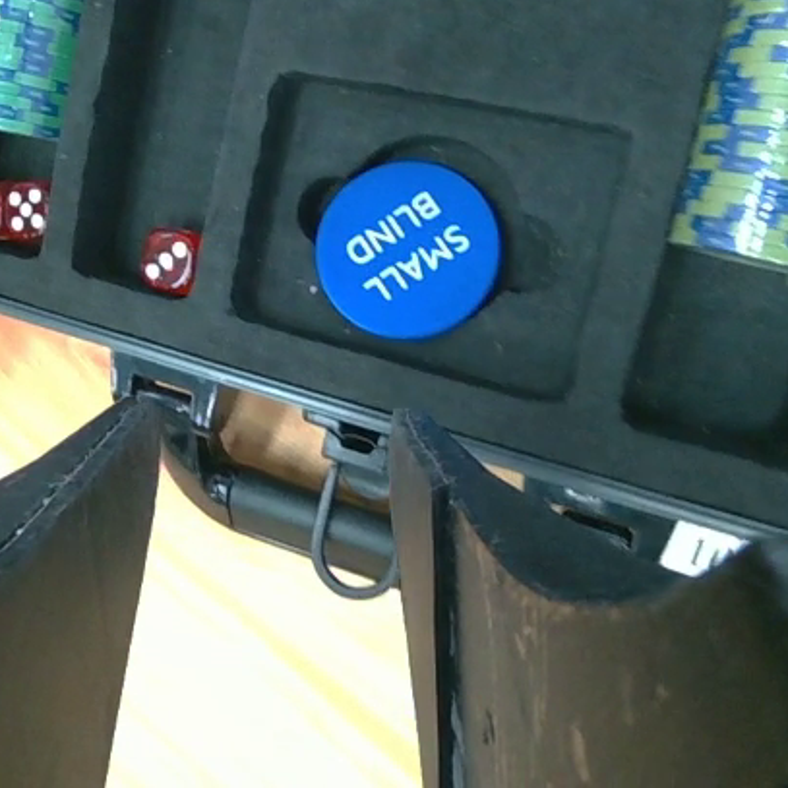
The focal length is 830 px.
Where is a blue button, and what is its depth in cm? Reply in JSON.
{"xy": [411, 227], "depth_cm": 22.1}
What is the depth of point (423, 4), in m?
0.204
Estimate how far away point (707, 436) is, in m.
0.199
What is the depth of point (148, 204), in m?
0.258
